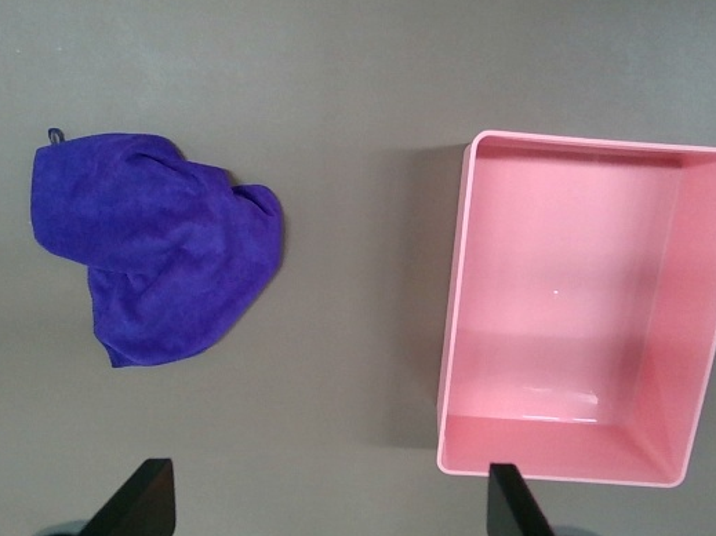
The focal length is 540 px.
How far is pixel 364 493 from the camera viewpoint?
2.081ft

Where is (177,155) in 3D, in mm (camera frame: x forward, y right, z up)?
(549, -183, 115)

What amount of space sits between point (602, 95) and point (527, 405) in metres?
0.34

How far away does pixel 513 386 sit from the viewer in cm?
59.3

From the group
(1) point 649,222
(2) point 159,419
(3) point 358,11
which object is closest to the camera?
(3) point 358,11

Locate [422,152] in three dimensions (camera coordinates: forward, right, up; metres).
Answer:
(0.539, 0.065, 0.116)

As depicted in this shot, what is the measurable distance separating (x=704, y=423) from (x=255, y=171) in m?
0.58

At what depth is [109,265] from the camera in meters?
0.57

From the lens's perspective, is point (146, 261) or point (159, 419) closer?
point (146, 261)

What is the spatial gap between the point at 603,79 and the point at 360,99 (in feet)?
0.78

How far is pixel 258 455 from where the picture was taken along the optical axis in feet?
2.06

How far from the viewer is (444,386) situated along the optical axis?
0.52 meters

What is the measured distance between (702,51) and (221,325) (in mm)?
559

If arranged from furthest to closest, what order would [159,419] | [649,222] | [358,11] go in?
[159,419]
[649,222]
[358,11]

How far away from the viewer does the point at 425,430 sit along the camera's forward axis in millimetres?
611

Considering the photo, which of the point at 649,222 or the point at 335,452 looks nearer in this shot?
the point at 649,222

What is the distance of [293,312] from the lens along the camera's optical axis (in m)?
0.58

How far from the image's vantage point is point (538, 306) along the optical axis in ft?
1.87

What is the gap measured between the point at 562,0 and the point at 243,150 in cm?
34.0

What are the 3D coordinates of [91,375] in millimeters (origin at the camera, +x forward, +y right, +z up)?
(613, -305, -123)

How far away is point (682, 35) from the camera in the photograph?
503 mm

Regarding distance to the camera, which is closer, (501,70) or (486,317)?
(501,70)

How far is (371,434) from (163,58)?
0.46 m
